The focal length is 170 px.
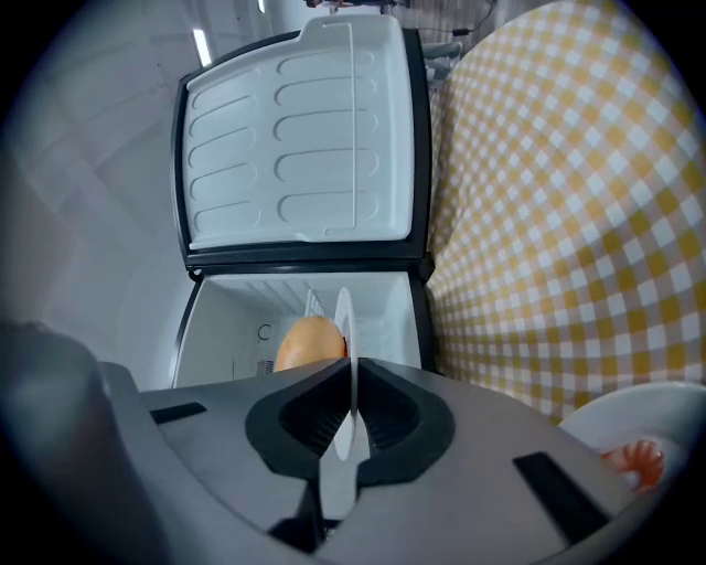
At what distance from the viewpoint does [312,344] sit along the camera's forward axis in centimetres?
12.2

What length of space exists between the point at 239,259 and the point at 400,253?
0.857 feet

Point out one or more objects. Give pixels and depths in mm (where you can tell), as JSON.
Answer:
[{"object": "orange food", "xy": [310, 343], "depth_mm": 122}, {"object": "plate", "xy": [343, 321]}]

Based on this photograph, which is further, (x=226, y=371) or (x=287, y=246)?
(x=226, y=371)

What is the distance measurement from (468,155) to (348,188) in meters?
0.163

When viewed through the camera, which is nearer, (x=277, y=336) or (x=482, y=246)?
(x=482, y=246)

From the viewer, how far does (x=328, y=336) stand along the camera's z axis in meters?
0.127

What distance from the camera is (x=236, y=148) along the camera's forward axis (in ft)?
0.615

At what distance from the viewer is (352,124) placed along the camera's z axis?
0.182 m

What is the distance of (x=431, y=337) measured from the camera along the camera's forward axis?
9.23 inches

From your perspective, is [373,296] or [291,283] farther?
[373,296]

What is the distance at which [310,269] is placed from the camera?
281 millimetres

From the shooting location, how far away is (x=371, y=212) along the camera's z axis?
23.1cm

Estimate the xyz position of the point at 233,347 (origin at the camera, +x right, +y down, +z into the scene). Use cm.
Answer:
(-30.1, 17.0, 34.5)

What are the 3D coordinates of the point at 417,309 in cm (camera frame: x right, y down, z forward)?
(10.2, 4.9, 25.7)

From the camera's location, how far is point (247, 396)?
0.052 m

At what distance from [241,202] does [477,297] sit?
1.168ft

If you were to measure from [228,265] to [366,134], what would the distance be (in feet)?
1.008
